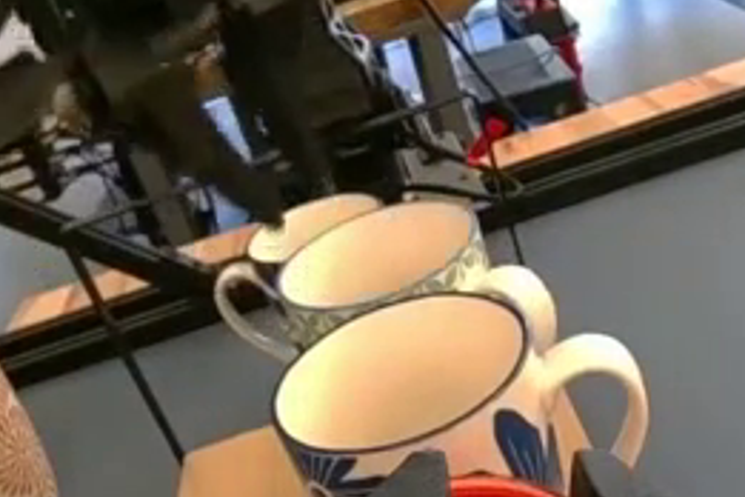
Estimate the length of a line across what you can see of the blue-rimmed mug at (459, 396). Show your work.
Physical span ~ 11.6 cm
Edges: (274, 420), (640, 374)
Span in pixels = sqrt((640 - 274)**2 + (420 - 374)**2) = 369 px
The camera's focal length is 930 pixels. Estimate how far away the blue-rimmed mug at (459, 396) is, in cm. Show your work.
Depth = focal length * physical span / span in pixels = 930 * 11.6 / 369 = 29.2 cm
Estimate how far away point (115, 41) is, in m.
0.314
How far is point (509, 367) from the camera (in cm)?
29.5
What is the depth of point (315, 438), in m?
0.294
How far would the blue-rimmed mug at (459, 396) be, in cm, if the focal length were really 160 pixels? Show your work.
Depth = focal length * physical span / span in pixels = 160 * 11.6 / 369 = 5.0 cm
